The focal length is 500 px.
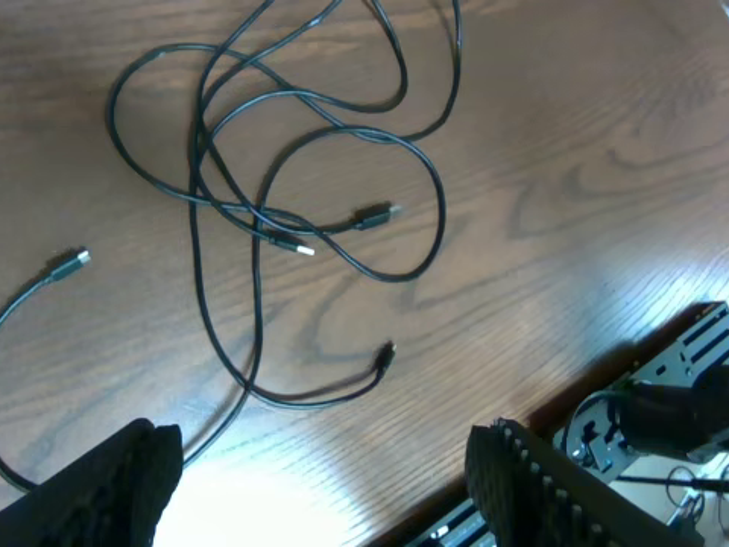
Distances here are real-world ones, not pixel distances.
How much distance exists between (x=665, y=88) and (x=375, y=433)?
0.55 meters

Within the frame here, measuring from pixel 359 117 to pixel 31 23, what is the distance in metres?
0.26

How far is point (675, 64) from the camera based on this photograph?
63.3cm

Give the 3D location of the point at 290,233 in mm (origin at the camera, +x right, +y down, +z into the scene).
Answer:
(-60, -32, 392)

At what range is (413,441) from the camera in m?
0.41

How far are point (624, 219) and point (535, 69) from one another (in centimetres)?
18.9

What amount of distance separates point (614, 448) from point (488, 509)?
44.6 centimetres

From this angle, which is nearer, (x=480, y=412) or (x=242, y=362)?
(x=242, y=362)

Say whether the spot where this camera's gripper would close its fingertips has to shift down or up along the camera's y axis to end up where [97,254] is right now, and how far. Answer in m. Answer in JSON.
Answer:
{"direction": "up", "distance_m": 0.047}

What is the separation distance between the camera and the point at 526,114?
0.52 metres

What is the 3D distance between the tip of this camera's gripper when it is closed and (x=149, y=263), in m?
0.29

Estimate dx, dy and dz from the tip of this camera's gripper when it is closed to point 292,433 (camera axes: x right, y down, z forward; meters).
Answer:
(-0.047, 0.088, 0.277)

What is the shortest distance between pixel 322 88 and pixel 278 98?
0.04 m

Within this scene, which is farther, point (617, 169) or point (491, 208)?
point (617, 169)

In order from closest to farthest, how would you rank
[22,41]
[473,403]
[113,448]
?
1. [113,448]
2. [22,41]
3. [473,403]

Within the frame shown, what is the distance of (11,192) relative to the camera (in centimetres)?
31.2

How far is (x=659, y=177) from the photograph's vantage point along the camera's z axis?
59.1 cm

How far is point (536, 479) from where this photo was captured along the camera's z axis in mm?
77

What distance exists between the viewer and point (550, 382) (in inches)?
19.05

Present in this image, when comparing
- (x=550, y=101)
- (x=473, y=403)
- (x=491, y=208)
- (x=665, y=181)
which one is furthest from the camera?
(x=665, y=181)

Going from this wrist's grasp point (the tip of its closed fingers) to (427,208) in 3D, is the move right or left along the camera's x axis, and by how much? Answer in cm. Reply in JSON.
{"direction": "right", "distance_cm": 6.4}

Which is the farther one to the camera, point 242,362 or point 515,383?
point 515,383

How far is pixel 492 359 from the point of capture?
45.9 centimetres

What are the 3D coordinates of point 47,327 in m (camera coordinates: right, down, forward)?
(-0.211, 0.036, 0.311)

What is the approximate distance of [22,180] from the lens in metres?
0.32

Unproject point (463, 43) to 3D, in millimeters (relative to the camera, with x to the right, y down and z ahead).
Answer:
(97, -228, 495)

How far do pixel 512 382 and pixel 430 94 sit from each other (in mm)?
278
